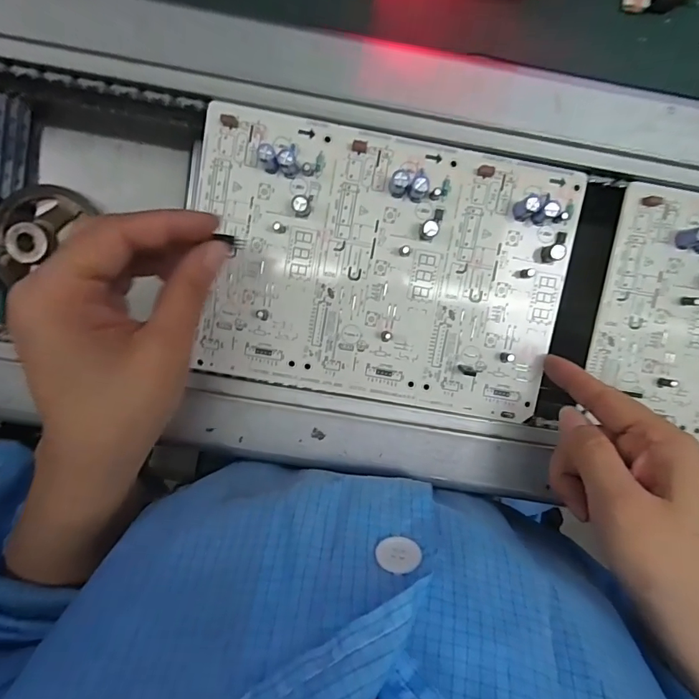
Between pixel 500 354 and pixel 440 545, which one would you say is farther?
pixel 500 354

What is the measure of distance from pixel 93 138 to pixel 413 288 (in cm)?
28.9

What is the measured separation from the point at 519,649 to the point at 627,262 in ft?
0.747

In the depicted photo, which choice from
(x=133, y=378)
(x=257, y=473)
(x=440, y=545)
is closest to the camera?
(x=133, y=378)

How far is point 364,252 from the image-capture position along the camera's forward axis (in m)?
0.281

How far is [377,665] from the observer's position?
151 mm

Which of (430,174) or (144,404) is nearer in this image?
(144,404)

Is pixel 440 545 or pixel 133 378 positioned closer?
pixel 133 378

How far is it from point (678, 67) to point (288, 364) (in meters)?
0.287

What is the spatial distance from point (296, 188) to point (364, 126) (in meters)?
0.054

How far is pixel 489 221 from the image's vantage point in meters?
0.277

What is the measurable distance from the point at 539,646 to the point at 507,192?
9.30 inches

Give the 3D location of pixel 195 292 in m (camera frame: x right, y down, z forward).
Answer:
(-0.071, -0.026, 0.212)

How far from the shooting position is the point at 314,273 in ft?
0.924

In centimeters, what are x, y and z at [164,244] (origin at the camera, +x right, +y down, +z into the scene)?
(-8.1, -4.6, 20.2)

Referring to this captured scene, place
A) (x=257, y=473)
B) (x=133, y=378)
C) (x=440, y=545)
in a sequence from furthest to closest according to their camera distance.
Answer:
(x=257, y=473) > (x=440, y=545) > (x=133, y=378)

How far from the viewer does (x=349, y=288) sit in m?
0.283

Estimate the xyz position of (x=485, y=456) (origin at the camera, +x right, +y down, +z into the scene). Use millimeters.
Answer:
(85, 67, 280)

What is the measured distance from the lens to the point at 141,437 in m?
0.204

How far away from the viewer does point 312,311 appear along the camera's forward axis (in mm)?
284

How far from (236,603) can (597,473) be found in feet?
0.569

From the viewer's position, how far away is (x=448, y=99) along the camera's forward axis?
0.271 metres

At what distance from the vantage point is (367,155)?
0.273 meters
